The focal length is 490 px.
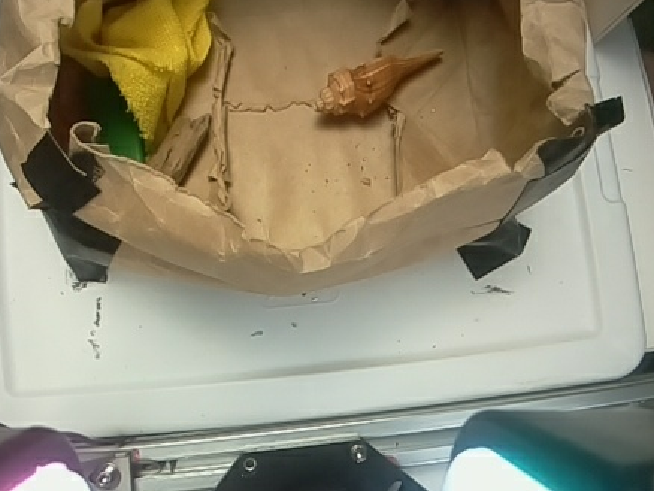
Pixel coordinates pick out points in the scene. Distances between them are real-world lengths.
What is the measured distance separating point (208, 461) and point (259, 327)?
8.3 centimetres

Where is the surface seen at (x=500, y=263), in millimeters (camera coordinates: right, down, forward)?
(104, 11, 310)

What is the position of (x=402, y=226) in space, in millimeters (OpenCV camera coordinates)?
(26, -7, 177)

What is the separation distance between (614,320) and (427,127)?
0.162 m

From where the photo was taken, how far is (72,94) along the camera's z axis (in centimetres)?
24.6

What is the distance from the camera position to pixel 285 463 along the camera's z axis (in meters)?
0.263

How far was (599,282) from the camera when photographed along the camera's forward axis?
314mm

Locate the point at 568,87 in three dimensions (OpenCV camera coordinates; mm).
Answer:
(93, -61, 203)

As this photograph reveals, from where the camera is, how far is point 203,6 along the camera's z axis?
0.293m

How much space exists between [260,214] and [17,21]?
158 millimetres

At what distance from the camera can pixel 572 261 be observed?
12.41 inches

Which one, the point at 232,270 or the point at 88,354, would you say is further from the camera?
the point at 88,354

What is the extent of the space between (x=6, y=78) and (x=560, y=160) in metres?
0.211

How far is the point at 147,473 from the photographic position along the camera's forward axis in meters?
0.262

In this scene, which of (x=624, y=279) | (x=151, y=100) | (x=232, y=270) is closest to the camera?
(x=232, y=270)

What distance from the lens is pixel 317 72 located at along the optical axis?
0.317 m

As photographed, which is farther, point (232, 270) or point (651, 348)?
point (651, 348)

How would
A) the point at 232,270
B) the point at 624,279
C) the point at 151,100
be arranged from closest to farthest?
the point at 232,270
the point at 151,100
the point at 624,279

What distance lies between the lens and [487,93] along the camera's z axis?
0.319m

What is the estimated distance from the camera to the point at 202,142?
29.4 centimetres

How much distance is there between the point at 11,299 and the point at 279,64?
0.725 feet

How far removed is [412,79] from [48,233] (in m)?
0.244
